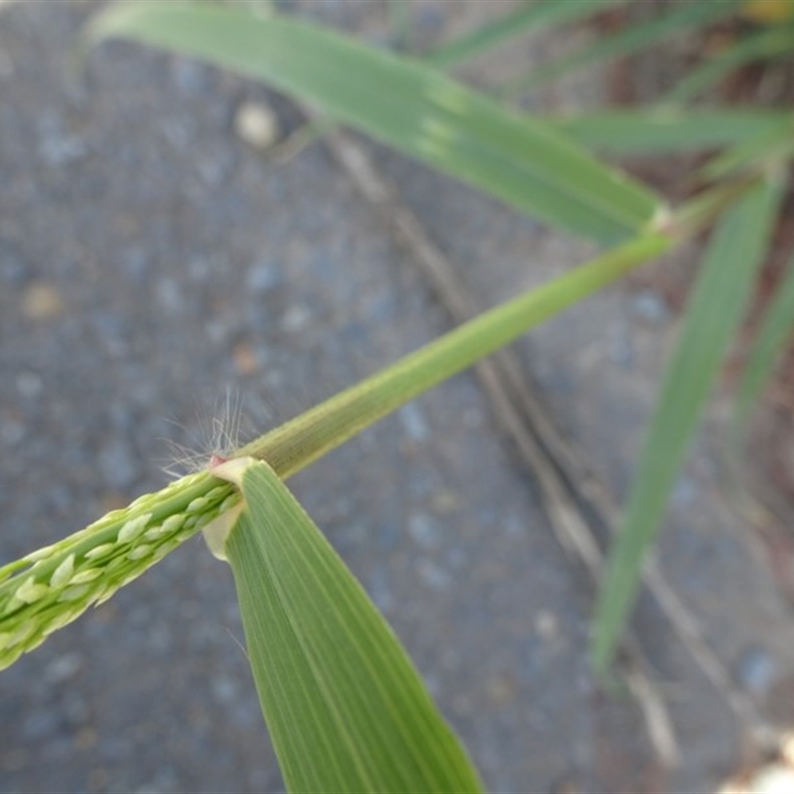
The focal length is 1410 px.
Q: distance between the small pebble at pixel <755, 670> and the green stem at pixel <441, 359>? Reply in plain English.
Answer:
~6.3 inches
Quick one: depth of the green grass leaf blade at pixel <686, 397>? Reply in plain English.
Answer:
I'd say 9.1 inches.
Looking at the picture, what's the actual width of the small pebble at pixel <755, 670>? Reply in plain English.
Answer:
Approximately 0.3 inches.
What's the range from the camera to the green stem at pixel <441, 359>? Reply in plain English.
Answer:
Looks like 6.5 inches.
